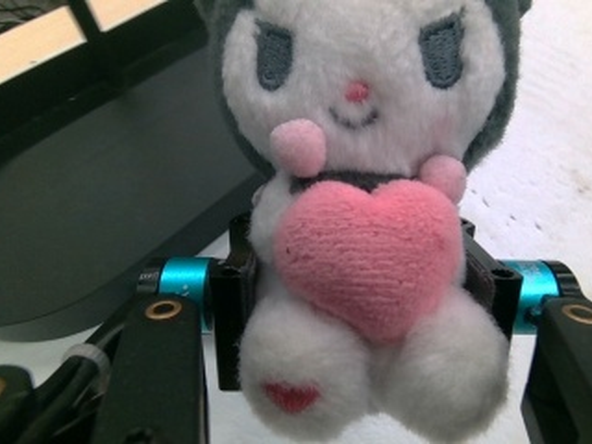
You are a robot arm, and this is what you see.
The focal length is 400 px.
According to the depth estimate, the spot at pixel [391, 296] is 0.064 meters from the camera.
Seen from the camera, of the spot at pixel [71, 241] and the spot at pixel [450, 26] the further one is the spot at pixel [71, 241].
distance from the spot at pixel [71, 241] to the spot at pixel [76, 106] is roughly 0.102 meters
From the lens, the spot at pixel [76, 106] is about 0.269 meters away.
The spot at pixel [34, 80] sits 0.250 meters from the camera.
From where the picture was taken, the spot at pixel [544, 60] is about 0.283 meters away.
